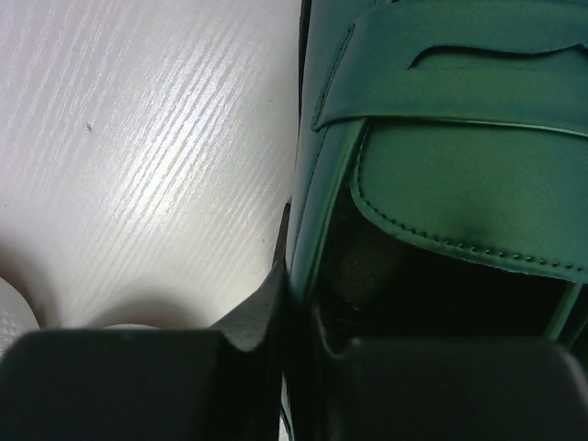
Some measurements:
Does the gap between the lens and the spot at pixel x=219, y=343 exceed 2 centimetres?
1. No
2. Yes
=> 2
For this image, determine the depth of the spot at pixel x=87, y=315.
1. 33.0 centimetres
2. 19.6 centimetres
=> 2
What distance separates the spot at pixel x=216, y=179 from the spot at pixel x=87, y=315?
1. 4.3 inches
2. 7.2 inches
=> 1
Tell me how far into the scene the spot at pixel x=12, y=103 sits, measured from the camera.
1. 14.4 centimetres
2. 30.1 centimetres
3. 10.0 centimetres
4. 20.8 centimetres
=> 1
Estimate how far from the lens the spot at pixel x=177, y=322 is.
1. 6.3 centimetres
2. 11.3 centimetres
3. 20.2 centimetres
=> 3
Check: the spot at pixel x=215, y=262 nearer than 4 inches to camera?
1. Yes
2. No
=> 2
